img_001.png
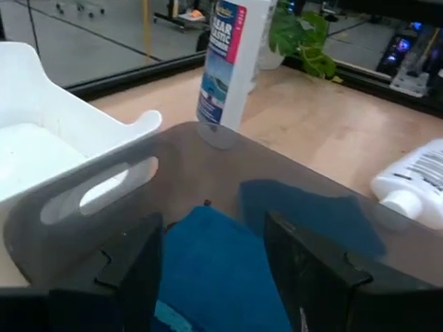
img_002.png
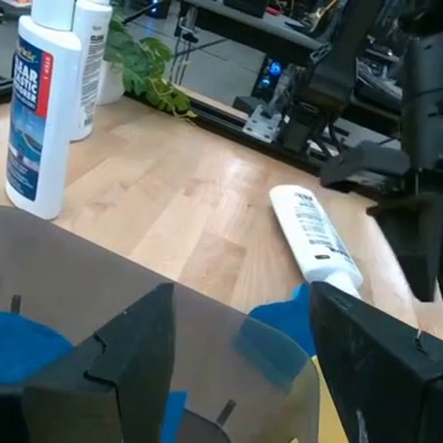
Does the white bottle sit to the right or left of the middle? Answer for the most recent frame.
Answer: left
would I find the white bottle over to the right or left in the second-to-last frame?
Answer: right
